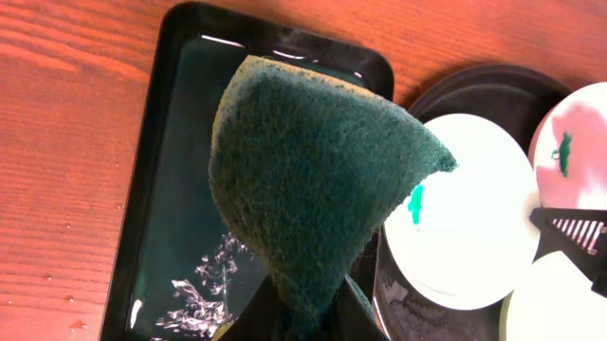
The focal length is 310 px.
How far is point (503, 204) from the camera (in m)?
0.33
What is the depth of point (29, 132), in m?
0.22
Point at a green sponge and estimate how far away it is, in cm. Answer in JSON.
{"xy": [323, 152], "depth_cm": 7.0}
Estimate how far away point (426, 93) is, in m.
0.30
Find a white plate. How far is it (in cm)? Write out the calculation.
Pixel: (462, 252)
Opposite edges: (433, 301), (504, 132)
Span in pixels = sqrt((504 - 433)**2 + (301 - 132)**2) = 183 px
Physical span ~ 18.7 cm
Depth = focal length * physical span / span in pixels = 310 * 18.7 / 183 = 31.7 cm
